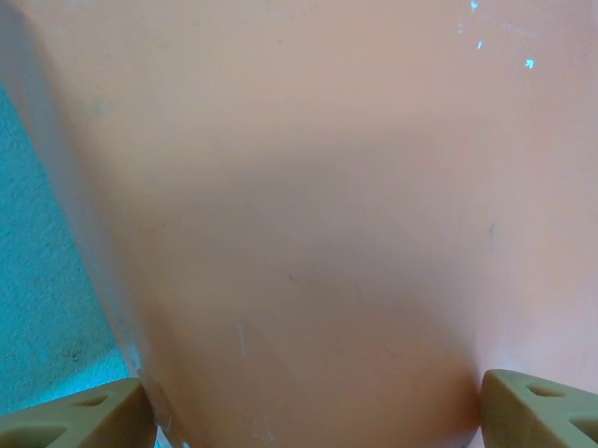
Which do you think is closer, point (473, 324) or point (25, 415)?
point (25, 415)

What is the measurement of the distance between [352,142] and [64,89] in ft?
0.214

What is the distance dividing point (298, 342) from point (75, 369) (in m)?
0.057

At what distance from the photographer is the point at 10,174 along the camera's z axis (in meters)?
0.098

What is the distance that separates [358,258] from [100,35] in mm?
77

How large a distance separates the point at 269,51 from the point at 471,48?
0.052 meters

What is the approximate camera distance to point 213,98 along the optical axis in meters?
0.098

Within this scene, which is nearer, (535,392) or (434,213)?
(535,392)

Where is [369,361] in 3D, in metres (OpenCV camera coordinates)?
(0.017, 0.032, 0.099)

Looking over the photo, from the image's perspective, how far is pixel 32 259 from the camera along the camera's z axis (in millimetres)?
100

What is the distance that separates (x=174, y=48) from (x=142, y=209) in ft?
0.122

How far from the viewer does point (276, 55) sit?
0.326 feet

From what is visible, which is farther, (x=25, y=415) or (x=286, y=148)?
(x=286, y=148)

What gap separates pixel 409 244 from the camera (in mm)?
104

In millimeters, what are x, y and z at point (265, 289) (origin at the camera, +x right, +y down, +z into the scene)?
(-7, 15, 96)

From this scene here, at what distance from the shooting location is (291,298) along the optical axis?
0.097 meters

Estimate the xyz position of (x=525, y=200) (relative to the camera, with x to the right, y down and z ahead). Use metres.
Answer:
(0.061, -0.006, 0.113)

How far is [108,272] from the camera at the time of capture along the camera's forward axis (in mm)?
103

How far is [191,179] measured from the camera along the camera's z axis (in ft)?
0.314

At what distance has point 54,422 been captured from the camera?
72 millimetres

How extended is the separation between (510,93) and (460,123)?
16mm
